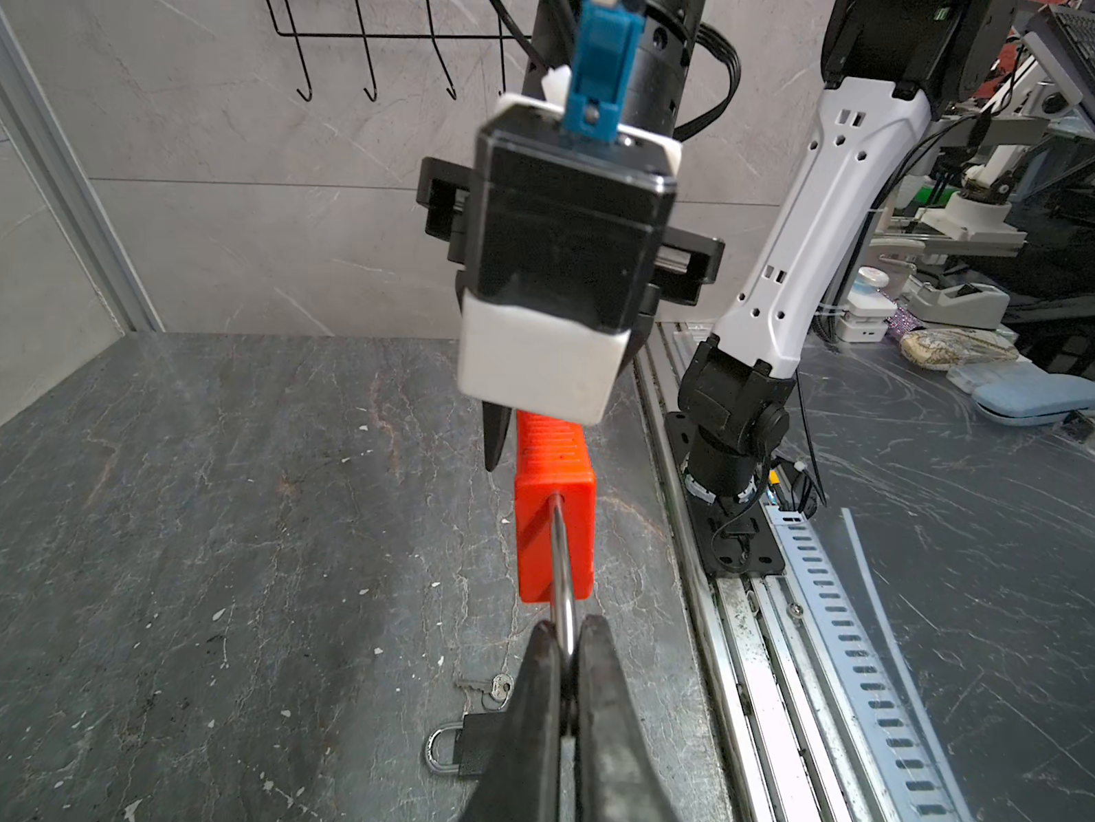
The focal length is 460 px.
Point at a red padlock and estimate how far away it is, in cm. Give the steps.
Pixel: (536, 543)
Endpoints: (515, 507), (595, 507)
Span in the image = 595 - 515 = 80 px
True span ~ 2.0 cm
Depth = focal length * true span / span in the image = 460 * 2.0 / 80 = 11.5 cm
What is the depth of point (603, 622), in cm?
9.2
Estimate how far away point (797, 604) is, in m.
0.38
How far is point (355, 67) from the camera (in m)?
0.54
